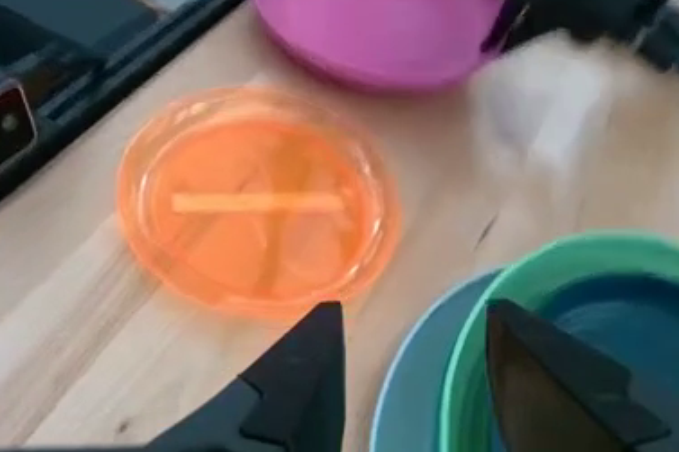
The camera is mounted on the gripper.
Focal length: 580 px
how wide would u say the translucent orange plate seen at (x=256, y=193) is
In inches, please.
6.2 in

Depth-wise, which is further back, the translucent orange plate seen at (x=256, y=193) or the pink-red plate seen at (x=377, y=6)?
the pink-red plate

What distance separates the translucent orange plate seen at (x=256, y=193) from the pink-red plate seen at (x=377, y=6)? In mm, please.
216 mm

